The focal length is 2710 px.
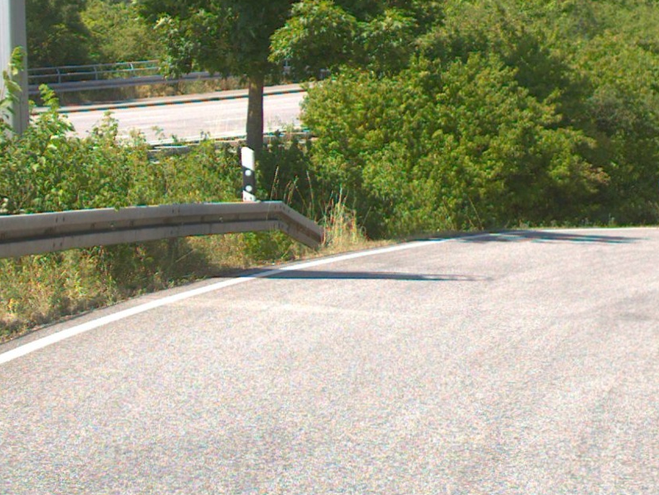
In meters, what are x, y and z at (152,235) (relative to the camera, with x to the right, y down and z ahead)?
(-1.51, -0.10, 23.08)

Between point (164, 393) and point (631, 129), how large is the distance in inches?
1365

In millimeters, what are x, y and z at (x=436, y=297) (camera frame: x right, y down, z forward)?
(904, 420, 22963)

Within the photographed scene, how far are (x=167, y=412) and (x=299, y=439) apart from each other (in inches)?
45.8

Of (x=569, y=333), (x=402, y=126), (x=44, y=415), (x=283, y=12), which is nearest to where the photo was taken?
(x=44, y=415)

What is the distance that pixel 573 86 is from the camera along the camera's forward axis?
45974mm

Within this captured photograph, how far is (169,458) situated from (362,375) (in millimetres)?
4034

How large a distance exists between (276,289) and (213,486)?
39.5 feet

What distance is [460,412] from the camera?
46.8 ft

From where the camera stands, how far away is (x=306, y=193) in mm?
33794

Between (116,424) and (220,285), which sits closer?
(116,424)

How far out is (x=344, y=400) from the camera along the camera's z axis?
1476 centimetres

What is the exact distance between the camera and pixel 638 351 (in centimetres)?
1858

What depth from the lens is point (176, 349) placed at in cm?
1731

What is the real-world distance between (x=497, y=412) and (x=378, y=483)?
116 inches

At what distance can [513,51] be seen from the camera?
4795 centimetres

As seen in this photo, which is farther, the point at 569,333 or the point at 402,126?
the point at 402,126

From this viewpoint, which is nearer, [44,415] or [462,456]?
[462,456]

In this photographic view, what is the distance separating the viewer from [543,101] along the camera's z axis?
4393 cm

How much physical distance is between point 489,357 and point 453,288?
6.82 meters

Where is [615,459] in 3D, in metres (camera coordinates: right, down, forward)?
(1.30, 0.96, 12.47)

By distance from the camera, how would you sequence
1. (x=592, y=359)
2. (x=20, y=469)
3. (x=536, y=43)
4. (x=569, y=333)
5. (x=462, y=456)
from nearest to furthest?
(x=20, y=469) → (x=462, y=456) → (x=592, y=359) → (x=569, y=333) → (x=536, y=43)

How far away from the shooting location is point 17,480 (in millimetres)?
11226
